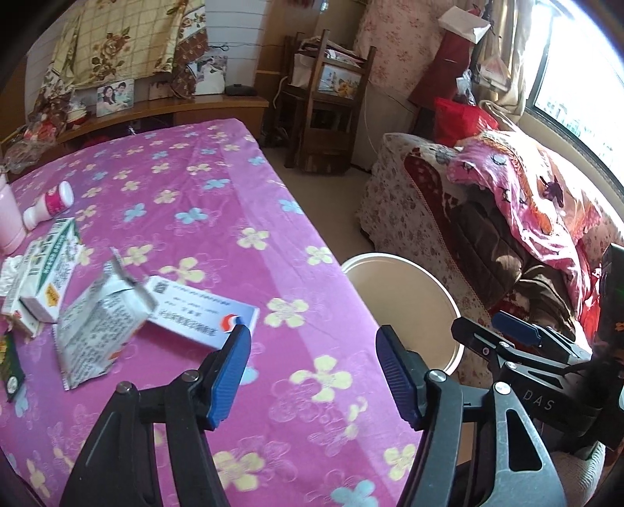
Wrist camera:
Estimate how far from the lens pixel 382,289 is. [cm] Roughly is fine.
50 centimeters.
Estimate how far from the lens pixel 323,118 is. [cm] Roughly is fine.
130 centimeters.
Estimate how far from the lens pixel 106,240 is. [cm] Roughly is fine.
22 centimeters.
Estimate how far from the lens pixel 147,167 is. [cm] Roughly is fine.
35 centimeters.
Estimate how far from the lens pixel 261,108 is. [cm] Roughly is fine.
115 centimeters.
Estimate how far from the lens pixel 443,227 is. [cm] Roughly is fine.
62 centimeters.
